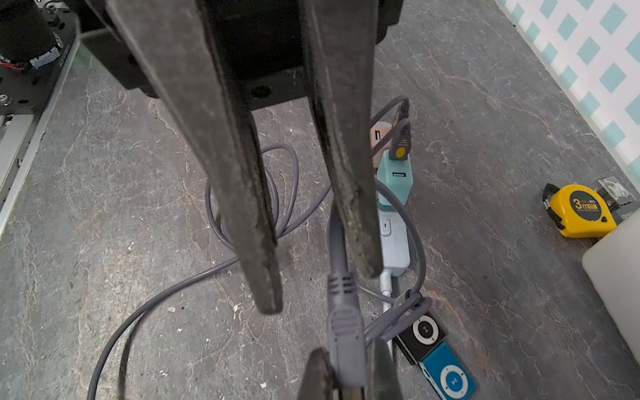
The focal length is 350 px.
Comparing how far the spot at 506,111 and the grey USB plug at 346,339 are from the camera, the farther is the spot at 506,111.
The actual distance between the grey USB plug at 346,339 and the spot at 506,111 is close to 48.8 centimetres.
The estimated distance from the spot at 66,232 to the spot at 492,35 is 65.8 centimetres.
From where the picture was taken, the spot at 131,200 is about 37.3 centimetres away.
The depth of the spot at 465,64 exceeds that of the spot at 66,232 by 17.4 centimetres.
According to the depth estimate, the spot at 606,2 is 46.6 centimetres from the camera.
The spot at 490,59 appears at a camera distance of 53.5 centimetres.
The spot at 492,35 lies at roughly 57.3 centimetres from the camera.
